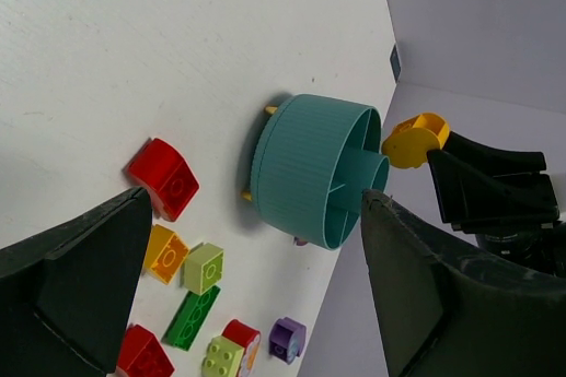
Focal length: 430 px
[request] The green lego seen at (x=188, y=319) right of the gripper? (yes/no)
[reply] no
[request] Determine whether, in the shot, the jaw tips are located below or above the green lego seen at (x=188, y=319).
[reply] above
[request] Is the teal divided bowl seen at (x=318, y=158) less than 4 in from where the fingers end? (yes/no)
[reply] no
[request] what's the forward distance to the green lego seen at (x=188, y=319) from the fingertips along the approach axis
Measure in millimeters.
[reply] 45 mm
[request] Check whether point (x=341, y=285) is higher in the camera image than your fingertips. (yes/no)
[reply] no
